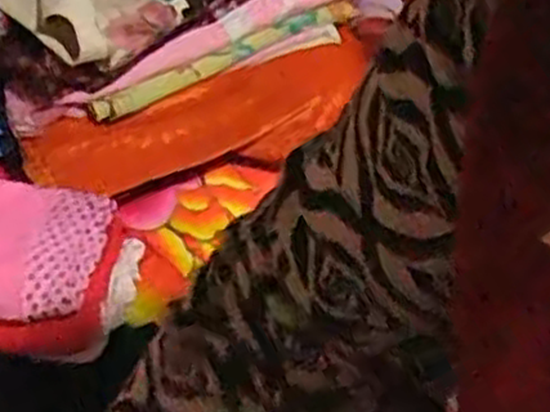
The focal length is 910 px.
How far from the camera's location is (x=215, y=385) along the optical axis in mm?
356

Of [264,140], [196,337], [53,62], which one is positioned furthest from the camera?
[264,140]

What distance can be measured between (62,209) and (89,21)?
14.5 cm

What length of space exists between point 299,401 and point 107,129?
428 mm

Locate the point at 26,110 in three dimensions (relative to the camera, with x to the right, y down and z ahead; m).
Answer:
(-0.203, -0.078, 0.735)

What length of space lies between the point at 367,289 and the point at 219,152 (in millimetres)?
464

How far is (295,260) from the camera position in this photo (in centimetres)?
32.4

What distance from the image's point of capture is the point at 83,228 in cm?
67.1

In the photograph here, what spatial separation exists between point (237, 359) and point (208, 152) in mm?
416

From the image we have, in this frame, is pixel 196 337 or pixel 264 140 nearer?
pixel 196 337

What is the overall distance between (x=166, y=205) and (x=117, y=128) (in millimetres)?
75

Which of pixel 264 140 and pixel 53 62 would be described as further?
pixel 264 140

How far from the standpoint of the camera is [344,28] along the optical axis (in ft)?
2.717

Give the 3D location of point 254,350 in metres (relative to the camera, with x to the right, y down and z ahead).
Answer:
(-0.008, 0.056, 0.350)

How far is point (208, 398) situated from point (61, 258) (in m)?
0.327

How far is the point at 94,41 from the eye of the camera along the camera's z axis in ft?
2.241

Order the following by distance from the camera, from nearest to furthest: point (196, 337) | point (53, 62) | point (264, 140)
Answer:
point (196, 337), point (53, 62), point (264, 140)

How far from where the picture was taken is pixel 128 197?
2.336ft

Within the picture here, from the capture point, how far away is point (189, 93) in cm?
76.5

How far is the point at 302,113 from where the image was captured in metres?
0.784

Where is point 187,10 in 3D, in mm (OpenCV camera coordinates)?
(-72, -159, 739)

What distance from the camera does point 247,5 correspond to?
2.599 ft
